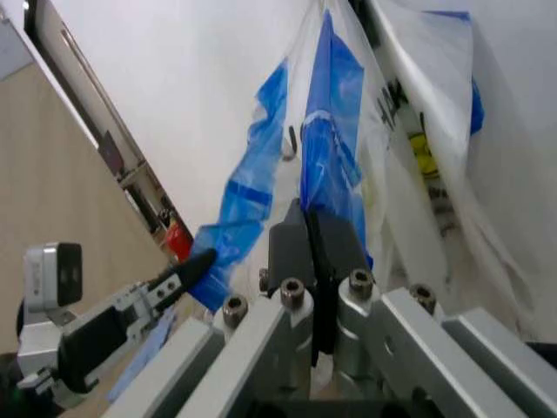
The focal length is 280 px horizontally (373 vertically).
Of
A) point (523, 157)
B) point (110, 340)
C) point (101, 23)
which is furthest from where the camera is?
point (101, 23)

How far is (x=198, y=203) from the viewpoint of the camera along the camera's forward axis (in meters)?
0.877

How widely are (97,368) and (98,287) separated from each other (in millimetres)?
1932

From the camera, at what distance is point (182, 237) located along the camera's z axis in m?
1.028

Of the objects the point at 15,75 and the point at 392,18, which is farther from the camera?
the point at 15,75

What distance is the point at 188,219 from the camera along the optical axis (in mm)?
959

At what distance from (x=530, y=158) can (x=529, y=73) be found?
8.7 cm

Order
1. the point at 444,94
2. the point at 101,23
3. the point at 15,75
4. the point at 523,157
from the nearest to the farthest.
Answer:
1. the point at 444,94
2. the point at 523,157
3. the point at 101,23
4. the point at 15,75

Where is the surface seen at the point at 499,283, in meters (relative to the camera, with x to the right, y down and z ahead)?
(0.294, 0.071, 0.366)

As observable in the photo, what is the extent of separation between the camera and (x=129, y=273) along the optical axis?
6.502 feet

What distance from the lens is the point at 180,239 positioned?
1.030 meters

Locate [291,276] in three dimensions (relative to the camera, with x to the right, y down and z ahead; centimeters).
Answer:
(0.5, 1.6, 9.5)

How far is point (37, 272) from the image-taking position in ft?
0.746

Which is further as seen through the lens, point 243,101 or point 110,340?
point 243,101

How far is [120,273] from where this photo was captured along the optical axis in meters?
1.947

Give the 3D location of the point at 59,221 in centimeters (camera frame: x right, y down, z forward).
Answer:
(-134.0, 4.9, 173.8)

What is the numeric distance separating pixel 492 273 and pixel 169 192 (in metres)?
0.869

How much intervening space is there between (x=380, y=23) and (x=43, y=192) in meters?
2.056

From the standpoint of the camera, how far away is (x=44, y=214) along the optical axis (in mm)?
1697

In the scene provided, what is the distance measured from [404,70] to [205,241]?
0.862ft

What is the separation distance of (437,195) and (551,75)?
16.4 centimetres

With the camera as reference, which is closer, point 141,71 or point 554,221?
point 554,221

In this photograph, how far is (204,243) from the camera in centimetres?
26.9
